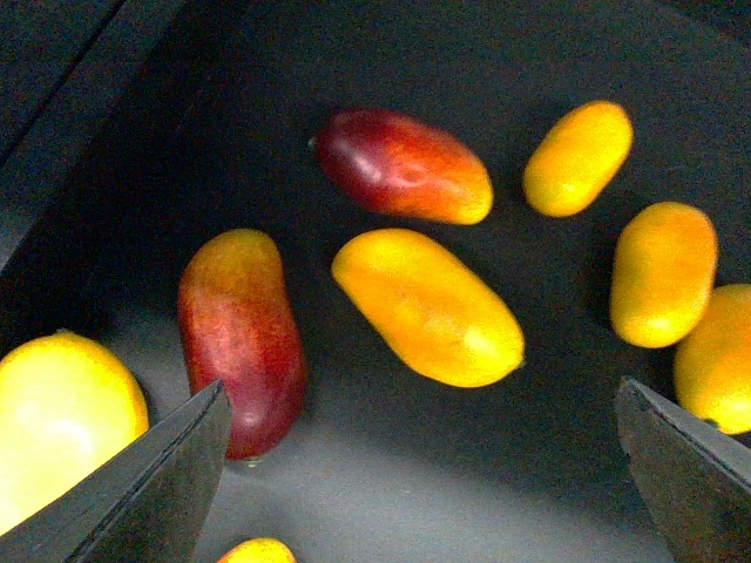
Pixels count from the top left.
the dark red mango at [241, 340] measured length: 11.5 cm
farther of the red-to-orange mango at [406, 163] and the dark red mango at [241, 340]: The red-to-orange mango
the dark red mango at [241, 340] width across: 5.7 cm
